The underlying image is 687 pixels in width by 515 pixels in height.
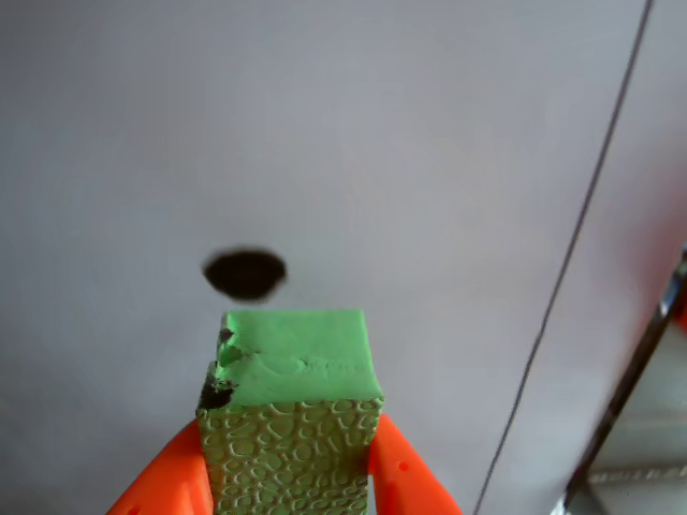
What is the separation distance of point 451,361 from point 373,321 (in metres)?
0.04

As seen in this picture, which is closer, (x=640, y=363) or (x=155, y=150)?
(x=155, y=150)

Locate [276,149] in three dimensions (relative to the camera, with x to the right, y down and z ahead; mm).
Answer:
(-20, -35, 116)

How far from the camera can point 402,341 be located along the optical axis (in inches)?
5.99

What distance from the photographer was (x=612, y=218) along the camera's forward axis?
138 mm

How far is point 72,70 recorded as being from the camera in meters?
0.10

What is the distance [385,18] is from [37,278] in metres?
0.14

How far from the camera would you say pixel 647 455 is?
0.20 meters

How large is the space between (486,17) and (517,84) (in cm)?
2.1

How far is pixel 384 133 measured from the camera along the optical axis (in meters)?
0.12

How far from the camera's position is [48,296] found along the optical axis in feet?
0.42

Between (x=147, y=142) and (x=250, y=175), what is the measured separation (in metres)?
0.03

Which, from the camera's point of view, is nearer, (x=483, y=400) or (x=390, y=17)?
(x=390, y=17)

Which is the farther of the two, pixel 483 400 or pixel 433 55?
pixel 483 400

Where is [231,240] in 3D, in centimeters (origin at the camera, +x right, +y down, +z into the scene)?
(-3.7, -0.7, 12.6)

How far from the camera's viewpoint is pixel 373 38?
10.6 centimetres

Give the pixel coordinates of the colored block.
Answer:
(295, 408)

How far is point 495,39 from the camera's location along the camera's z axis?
0.356 feet
